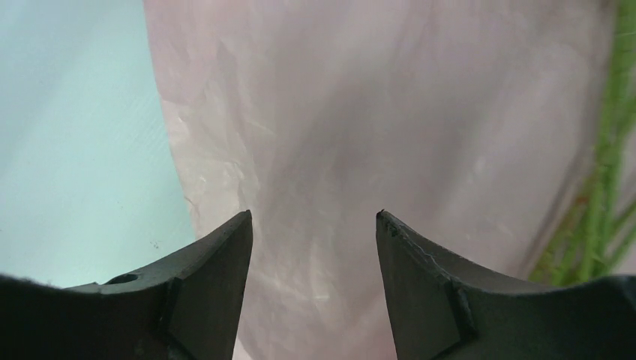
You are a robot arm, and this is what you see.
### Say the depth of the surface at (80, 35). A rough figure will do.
I'd estimate 25 cm.

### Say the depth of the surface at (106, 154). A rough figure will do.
I'd estimate 24 cm.

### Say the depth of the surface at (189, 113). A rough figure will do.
I'd estimate 22 cm.

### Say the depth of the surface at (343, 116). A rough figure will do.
I'd estimate 20 cm.

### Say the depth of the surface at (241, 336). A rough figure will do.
I'd estimate 20 cm.

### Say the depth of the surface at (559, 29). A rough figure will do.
I'd estimate 18 cm.

